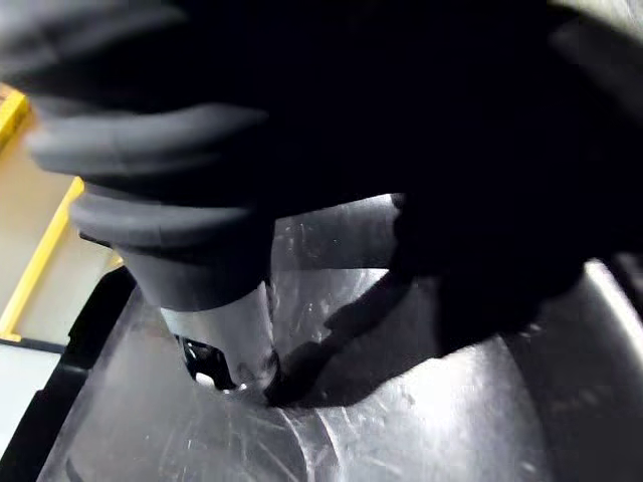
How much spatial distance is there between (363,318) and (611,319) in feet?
0.210

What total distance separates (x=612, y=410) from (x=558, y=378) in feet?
0.036

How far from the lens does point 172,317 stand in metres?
0.061

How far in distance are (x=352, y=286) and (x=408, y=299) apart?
0.021 metres

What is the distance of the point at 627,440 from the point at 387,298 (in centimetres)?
6.3

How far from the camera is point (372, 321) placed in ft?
0.337

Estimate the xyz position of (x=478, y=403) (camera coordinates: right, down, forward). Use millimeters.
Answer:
(43, 39, 79)

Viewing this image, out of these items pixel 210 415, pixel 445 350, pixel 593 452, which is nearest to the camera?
pixel 593 452

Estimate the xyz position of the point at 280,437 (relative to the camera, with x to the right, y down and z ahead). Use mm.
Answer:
(-11, 61, 100)

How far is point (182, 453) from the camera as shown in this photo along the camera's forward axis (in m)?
0.114

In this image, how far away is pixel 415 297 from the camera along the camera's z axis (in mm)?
99

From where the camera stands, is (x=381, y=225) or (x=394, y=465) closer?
(x=394, y=465)

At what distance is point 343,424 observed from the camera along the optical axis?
9.2 centimetres

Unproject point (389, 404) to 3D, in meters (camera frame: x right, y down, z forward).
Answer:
(0.022, 0.045, 0.089)

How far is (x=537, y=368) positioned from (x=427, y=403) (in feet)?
0.095

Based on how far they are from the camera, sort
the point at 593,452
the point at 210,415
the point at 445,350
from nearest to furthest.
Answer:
the point at 593,452 → the point at 445,350 → the point at 210,415

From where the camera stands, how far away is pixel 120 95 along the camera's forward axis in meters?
0.036

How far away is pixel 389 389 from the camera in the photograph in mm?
91

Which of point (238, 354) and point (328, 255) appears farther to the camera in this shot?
point (328, 255)

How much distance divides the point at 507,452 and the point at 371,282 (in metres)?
0.058

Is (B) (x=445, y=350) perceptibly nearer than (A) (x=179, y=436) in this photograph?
Yes

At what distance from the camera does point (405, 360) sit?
92 millimetres

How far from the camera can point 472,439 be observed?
2.99 inches
